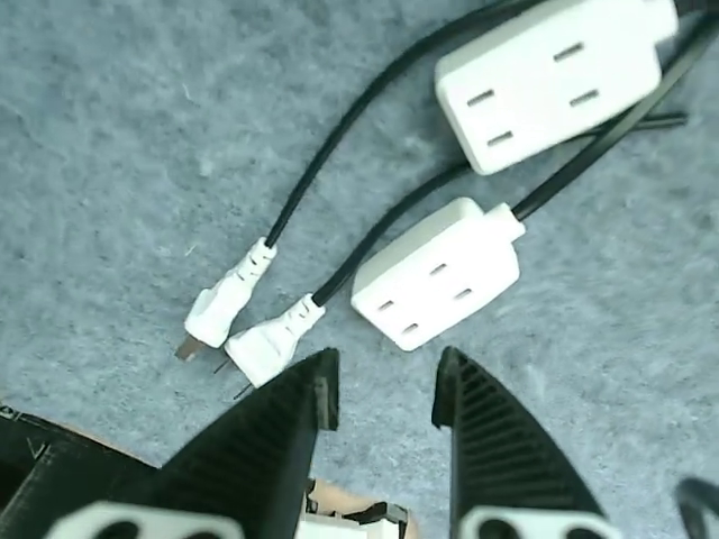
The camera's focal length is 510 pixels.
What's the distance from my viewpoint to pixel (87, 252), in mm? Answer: 178 millimetres.
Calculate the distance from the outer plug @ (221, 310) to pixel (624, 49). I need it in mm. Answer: 135 millimetres.
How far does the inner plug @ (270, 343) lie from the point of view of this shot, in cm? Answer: 18.0 centimetres.
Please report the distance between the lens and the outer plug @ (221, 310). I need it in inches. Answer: 6.6 inches.
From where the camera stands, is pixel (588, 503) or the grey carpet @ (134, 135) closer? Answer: Pixel (588, 503).
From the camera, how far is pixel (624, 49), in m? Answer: 0.116 metres.
